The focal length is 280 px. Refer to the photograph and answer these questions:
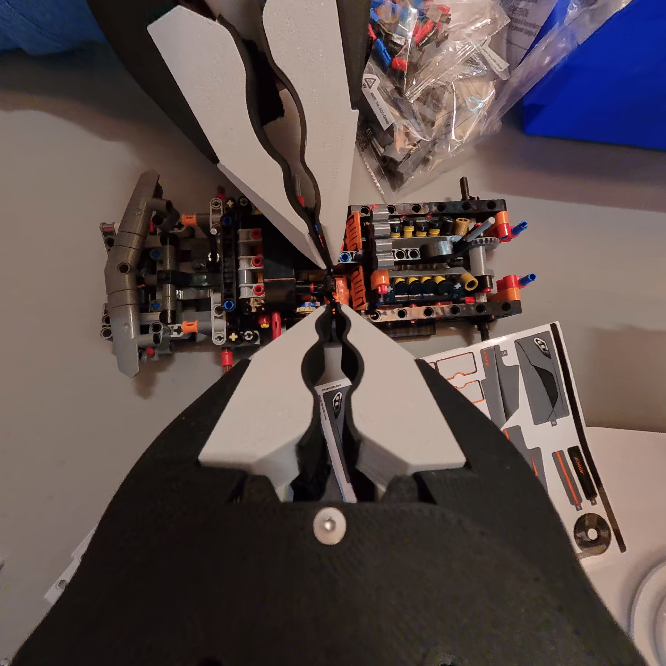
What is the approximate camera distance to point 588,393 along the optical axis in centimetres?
18.8

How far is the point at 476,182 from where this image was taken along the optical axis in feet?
0.68

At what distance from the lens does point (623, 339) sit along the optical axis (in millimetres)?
195

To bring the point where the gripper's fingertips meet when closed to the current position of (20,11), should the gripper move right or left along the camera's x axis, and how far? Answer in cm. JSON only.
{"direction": "left", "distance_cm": 18.3}

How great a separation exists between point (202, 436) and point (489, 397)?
0.566 ft

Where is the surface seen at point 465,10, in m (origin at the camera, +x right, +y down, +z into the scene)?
(0.094, -0.227, 0.197)

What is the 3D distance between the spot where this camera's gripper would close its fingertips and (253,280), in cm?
4.8

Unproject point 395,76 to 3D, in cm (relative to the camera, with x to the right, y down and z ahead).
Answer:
(4.3, -17.5, 19.1)

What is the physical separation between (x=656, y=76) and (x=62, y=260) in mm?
376

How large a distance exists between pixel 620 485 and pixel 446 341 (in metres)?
0.14

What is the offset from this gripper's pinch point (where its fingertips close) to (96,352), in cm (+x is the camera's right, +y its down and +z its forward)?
(-14.9, 2.7, 2.3)

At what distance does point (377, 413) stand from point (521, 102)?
28.2 cm

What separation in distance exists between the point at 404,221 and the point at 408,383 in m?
0.11

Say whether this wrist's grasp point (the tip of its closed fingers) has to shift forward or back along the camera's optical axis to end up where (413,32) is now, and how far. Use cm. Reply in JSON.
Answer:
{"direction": "forward", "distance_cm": 3.2}

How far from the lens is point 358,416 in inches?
2.94

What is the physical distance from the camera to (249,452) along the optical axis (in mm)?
65

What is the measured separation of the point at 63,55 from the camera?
20.2 cm

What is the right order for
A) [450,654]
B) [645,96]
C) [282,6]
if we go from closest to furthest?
[450,654], [282,6], [645,96]

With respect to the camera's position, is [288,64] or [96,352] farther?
[96,352]

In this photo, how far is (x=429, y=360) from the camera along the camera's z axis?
0.18 m

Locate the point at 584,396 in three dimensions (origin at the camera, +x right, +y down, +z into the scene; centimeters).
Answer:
(16.9, 4.3, 18.8)

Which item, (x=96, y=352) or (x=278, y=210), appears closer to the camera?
(x=278, y=210)

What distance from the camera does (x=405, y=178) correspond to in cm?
19.1

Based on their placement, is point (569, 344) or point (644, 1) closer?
point (644, 1)

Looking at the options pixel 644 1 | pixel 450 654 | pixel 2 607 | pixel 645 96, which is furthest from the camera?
pixel 645 96

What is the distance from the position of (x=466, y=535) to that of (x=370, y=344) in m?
0.06

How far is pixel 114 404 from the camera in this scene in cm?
17.2
